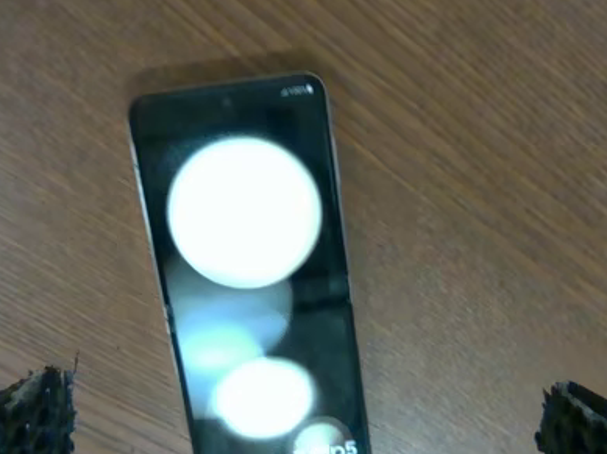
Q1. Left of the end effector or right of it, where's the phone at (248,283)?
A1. I'm going with left.

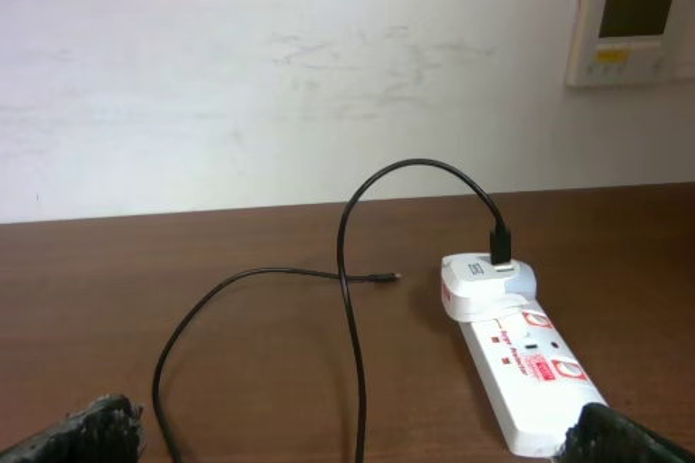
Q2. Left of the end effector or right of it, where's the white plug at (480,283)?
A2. I'm going with right.

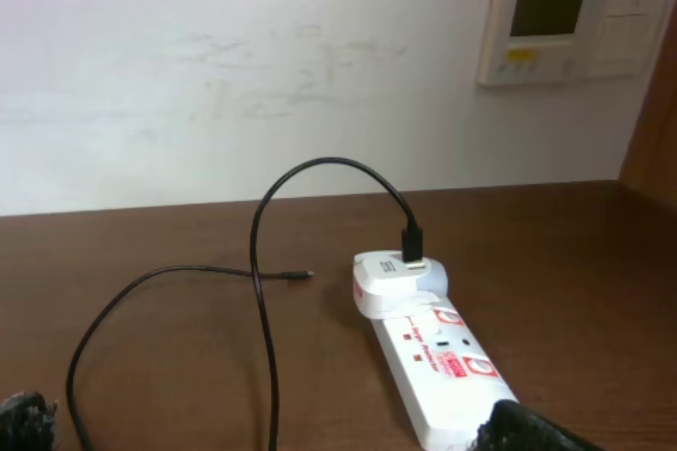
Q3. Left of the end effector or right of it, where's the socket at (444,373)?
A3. I'm going with right.

